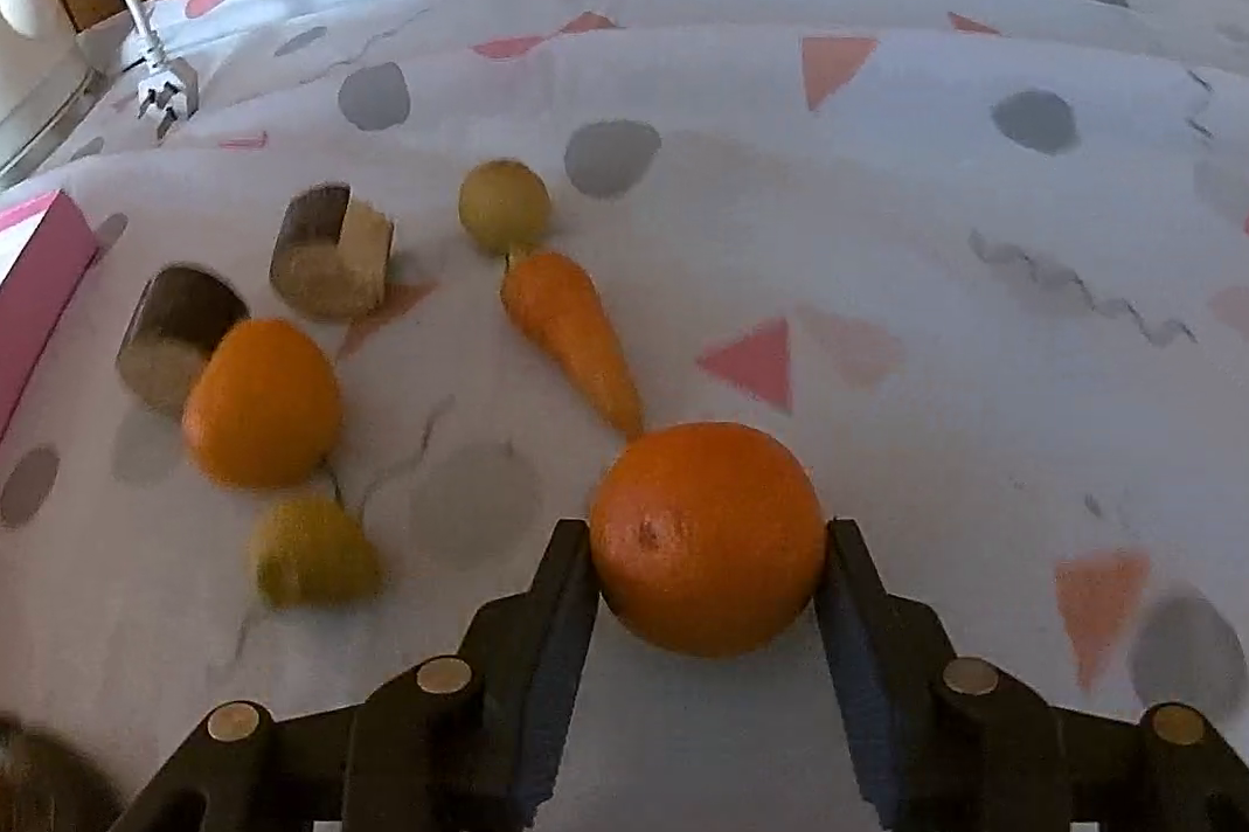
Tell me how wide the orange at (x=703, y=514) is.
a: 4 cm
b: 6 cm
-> a
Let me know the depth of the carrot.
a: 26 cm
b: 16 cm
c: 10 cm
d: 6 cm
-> b
